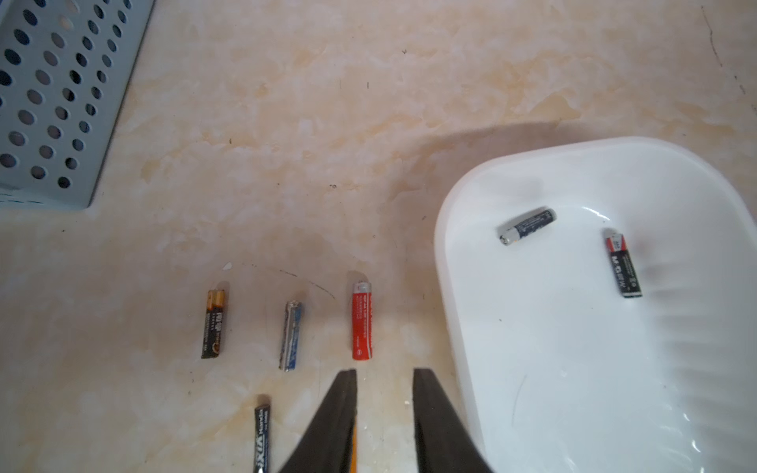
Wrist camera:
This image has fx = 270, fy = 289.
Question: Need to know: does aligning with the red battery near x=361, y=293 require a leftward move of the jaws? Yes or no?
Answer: Yes.

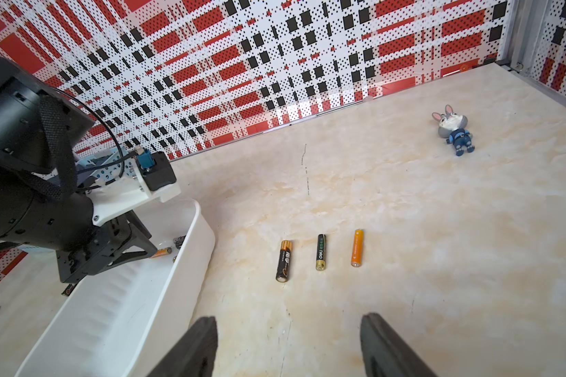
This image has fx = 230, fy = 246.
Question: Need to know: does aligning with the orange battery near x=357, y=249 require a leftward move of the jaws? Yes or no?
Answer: No.

